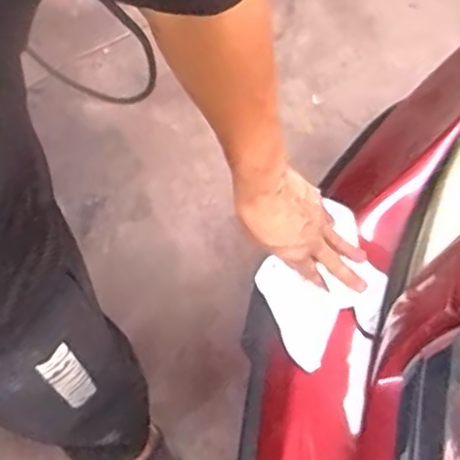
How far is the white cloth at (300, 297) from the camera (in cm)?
66.8
